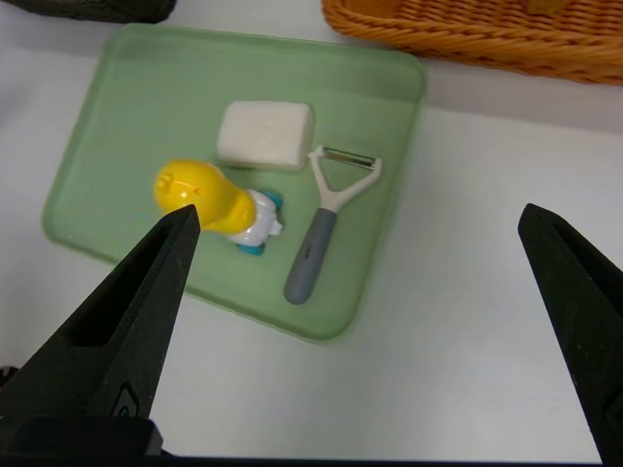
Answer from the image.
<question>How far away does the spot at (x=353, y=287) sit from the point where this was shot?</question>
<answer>~14.1 inches.</answer>
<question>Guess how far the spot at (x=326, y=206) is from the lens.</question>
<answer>~14.5 inches.</answer>
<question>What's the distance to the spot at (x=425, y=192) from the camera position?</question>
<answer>~14.0 inches.</answer>
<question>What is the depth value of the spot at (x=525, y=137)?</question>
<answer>~13.3 inches.</answer>
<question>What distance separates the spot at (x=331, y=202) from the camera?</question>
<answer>~14.5 inches.</answer>
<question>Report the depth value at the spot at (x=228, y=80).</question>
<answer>~17.4 inches.</answer>
